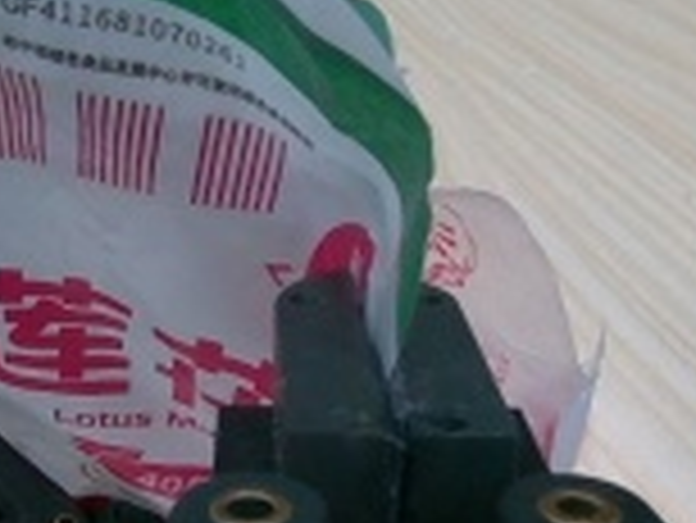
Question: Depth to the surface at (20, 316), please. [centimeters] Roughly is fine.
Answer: 11 centimeters

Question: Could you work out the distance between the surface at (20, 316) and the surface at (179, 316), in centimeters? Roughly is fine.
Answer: 2 centimeters

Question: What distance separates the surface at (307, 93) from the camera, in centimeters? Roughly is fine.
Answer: 9 centimeters

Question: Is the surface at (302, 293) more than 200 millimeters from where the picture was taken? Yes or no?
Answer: no

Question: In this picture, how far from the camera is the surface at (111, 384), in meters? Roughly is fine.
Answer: 0.12 meters

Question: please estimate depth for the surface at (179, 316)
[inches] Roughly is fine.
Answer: 4 inches

